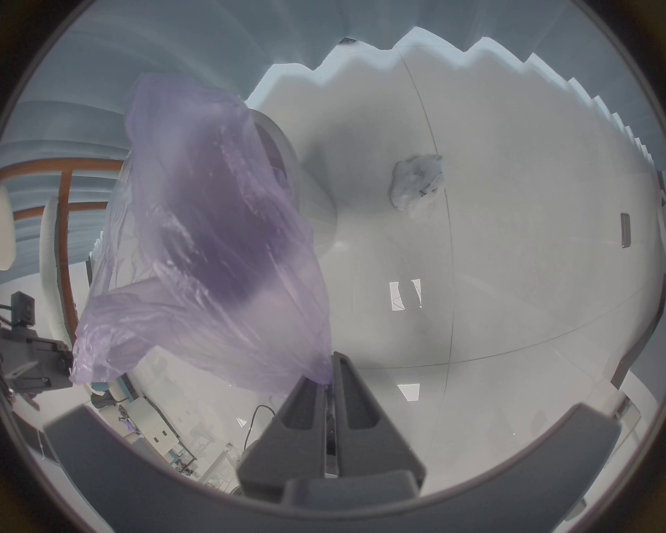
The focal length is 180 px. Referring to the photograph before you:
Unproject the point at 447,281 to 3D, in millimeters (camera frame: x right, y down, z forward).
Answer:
(233, 29, 324)

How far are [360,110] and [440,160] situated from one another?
0.226 meters

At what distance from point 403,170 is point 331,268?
0.240m

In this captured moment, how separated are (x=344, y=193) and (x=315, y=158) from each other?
0.347 ft

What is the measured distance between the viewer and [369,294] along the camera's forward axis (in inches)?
14.62

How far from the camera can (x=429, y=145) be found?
11.50 inches

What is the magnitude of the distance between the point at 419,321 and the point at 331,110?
50.3cm

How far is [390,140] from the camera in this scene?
12.22 inches

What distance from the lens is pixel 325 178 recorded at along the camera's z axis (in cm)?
35.6

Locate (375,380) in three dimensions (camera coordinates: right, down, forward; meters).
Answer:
(0.112, 0.291, 0.406)

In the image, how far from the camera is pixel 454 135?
0.273m

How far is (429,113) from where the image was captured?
27.7 centimetres

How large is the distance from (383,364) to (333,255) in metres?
0.284

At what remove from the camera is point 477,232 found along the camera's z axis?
0.961ft

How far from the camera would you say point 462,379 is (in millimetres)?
346

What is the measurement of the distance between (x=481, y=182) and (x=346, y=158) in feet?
0.929

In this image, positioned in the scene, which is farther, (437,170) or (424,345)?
(424,345)

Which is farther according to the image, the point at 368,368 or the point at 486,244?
the point at 368,368

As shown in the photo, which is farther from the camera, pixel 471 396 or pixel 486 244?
pixel 471 396

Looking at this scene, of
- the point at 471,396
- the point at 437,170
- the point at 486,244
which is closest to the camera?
the point at 437,170

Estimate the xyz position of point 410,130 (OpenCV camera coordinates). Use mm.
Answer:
(161, -277, 296)

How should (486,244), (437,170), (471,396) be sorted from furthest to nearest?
(471,396) > (486,244) > (437,170)

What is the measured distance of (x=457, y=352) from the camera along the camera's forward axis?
340 millimetres
